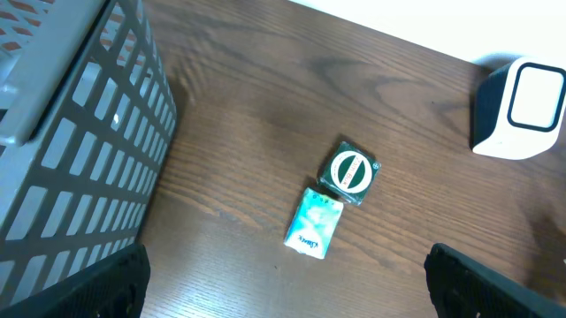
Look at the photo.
> Determine whether the gripper lies to the right or left of the white barcode scanner in image coordinates.
left
> Which side of the image would the white barcode scanner move toward on its way to the teal pack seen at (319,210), the left or the right?
left
> Within the camera frame, is the teal pack situated up or down from the white barcode scanner?
down
